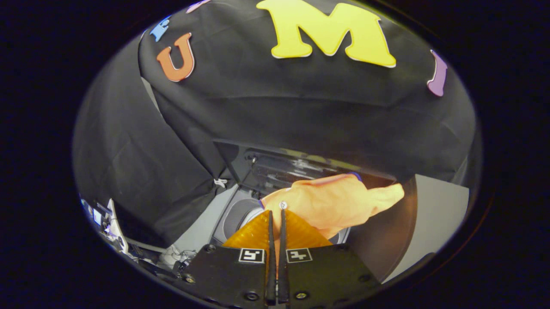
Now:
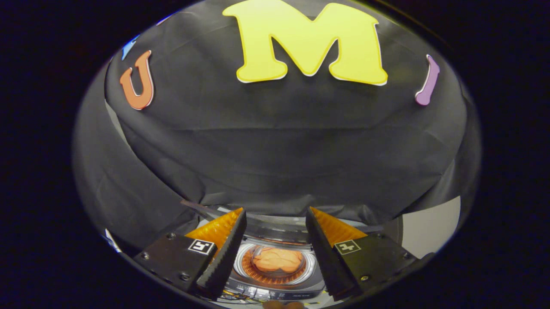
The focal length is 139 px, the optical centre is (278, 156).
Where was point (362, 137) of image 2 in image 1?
[381, 116]
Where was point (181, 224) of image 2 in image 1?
[198, 197]
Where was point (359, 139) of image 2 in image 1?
[377, 117]
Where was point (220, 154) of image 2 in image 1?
[249, 123]
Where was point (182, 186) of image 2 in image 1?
[206, 156]
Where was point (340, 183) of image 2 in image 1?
[359, 167]
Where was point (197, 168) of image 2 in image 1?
[225, 138]
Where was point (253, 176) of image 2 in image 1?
[276, 149]
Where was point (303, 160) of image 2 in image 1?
[325, 134]
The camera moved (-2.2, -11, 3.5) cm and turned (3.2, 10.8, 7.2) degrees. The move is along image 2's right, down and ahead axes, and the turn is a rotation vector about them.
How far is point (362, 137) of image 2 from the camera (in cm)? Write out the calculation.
Same point in image 1: (381, 116)
Lens distortion: too large to triangulate
Depth ≈ 41.9 cm
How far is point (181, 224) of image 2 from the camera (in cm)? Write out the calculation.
Same point in image 1: (198, 197)
Lens distortion: too large to triangulate
Depth ≈ 85.1 cm
